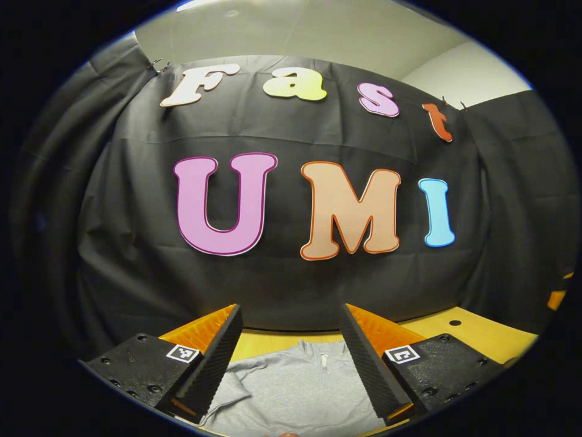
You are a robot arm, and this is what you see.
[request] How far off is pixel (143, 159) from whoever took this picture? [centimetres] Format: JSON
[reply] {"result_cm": 50.0}
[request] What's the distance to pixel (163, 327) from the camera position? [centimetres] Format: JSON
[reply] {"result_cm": 49.3}
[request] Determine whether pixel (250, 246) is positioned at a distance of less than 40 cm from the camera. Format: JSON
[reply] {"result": false}
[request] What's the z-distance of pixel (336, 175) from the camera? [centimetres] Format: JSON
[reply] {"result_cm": 54.6}
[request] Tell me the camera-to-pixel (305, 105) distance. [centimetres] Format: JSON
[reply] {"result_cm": 57.2}
